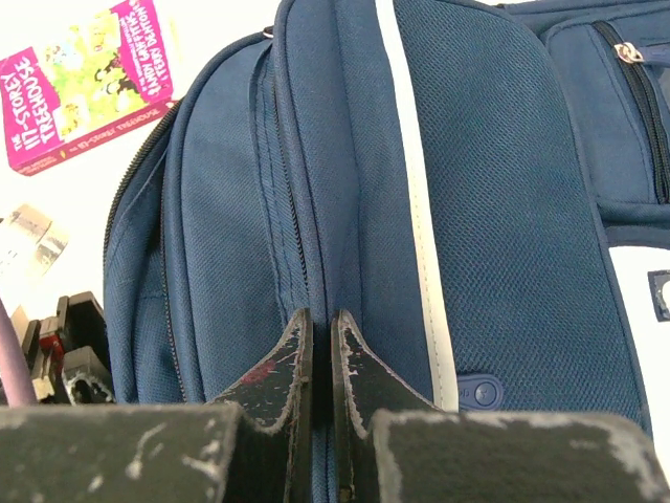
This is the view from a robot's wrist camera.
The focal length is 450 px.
- How long would a straight line from the surface at 557,271 to the surface at 534,378 be, in centimeters? A rough figure will do. Leave out the unit.
= 5
- Measure the surface at 596,255 to the surface at 450,392, straight line. Give it in centimeters. A rough figure will do. Leave out the unit.
= 10
- At what distance from the camera does the surface at 596,255 appear, in centimeters? A rough figure will do. Leave out the unit.
= 21
